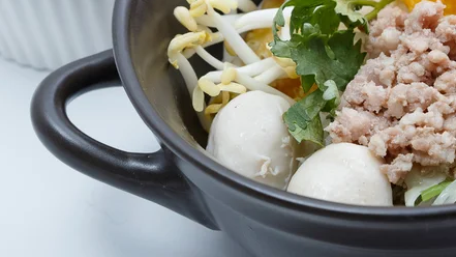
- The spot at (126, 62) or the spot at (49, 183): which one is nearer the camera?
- the spot at (126, 62)
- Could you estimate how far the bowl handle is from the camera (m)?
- about 0.358m
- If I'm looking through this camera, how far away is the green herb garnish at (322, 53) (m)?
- about 0.384m
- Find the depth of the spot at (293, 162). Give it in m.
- about 0.375m
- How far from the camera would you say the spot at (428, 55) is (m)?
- about 0.368m
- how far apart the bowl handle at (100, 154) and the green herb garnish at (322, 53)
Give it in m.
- about 0.074m
